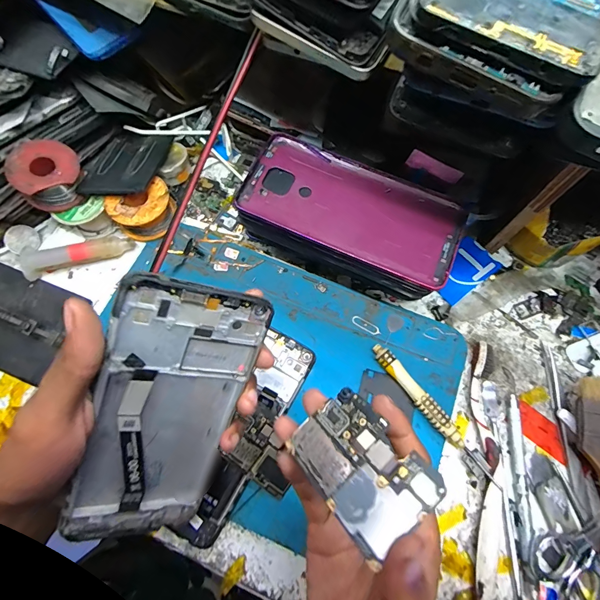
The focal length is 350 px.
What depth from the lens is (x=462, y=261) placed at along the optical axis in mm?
313

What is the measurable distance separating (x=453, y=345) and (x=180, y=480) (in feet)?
0.74

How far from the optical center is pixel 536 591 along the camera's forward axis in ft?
0.76

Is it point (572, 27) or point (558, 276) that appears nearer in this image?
point (572, 27)

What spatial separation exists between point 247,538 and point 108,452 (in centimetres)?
12.9

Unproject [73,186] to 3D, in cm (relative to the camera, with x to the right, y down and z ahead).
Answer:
(-19.3, -9.7, 29.9)

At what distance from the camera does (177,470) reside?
0.20 meters

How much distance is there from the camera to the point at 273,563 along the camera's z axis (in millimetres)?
242

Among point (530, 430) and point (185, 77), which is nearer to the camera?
point (530, 430)

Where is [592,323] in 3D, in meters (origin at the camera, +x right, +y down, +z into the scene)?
(0.247, 0.019, 0.296)

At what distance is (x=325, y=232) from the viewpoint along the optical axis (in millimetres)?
254

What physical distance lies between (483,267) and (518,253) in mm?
36

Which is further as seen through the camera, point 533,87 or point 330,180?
point 330,180

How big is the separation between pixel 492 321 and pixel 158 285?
0.27 m

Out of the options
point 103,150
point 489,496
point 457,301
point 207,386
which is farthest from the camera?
point 103,150

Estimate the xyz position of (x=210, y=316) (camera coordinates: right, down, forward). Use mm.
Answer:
(-44, 8, 170)

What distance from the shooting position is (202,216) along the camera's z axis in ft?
1.09

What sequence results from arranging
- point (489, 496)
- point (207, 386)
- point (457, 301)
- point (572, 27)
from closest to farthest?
point (572, 27), point (207, 386), point (489, 496), point (457, 301)

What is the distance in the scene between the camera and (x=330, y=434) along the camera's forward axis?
0.571 feet

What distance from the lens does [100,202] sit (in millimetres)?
307

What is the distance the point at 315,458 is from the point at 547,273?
276mm

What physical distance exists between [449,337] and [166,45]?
349mm

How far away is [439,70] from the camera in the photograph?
0.469 ft
